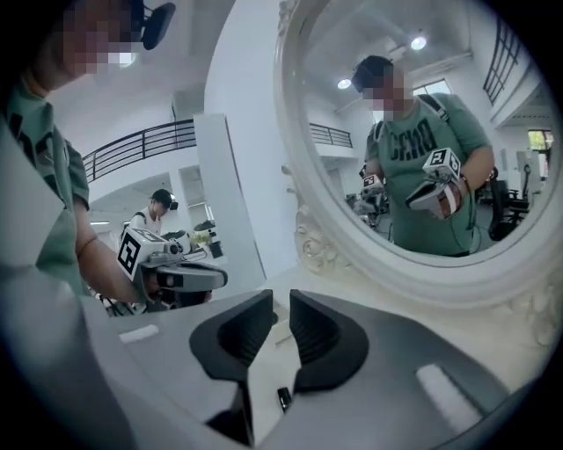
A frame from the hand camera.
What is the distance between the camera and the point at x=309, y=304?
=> 80 mm
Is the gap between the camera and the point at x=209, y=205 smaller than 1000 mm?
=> yes
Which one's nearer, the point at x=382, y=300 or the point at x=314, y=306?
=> the point at x=314, y=306
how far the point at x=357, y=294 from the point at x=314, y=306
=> 243 mm
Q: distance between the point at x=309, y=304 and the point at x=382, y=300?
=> 226 mm
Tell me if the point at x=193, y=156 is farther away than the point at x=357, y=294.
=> yes
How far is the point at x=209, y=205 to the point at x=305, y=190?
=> 776 mm
